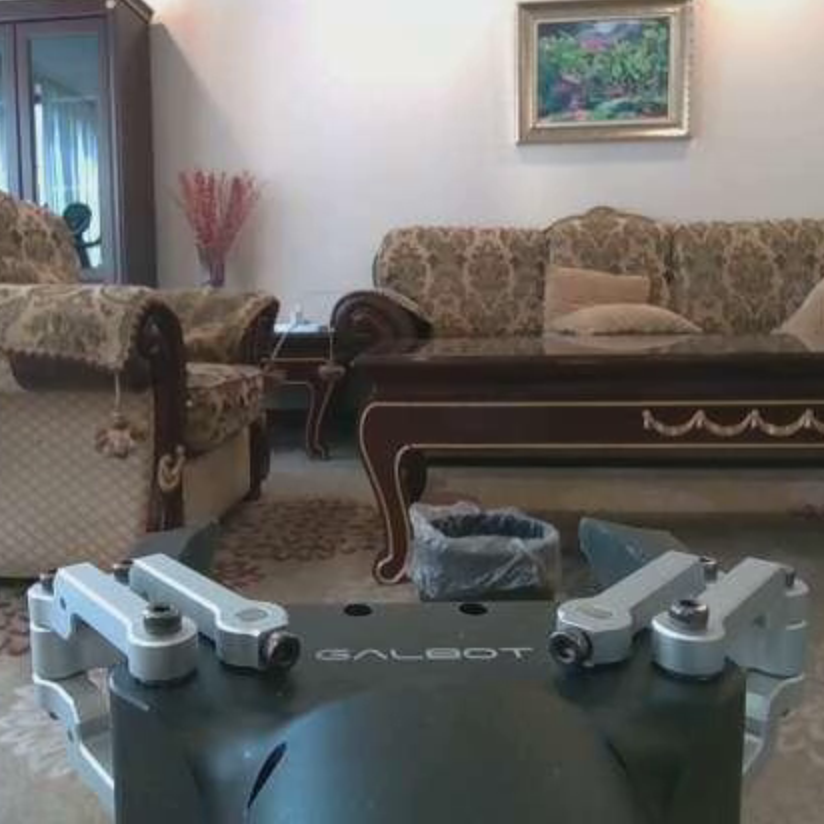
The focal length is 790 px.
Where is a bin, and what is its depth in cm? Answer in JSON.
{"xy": [485, 551], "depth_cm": 118.2}
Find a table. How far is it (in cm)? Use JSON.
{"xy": [673, 411], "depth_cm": 168.4}
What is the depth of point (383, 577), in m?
1.786
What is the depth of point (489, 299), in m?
3.506
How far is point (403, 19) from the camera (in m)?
3.814
